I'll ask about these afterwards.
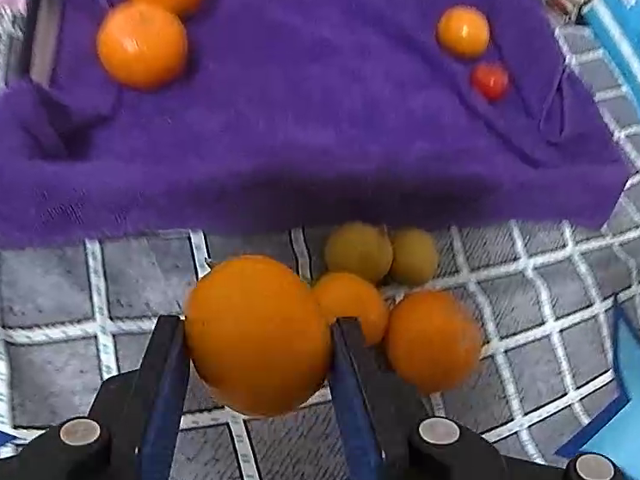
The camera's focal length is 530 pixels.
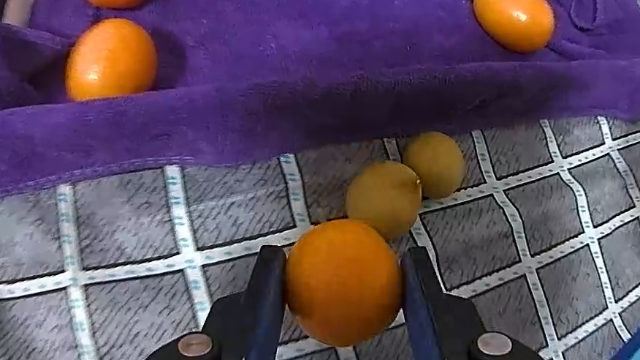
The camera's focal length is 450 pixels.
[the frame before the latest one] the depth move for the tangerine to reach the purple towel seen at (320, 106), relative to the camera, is farther
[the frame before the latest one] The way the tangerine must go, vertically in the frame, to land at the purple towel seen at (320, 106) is up.
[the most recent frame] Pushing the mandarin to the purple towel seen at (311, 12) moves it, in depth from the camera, farther
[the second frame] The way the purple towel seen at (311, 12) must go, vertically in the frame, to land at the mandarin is down.
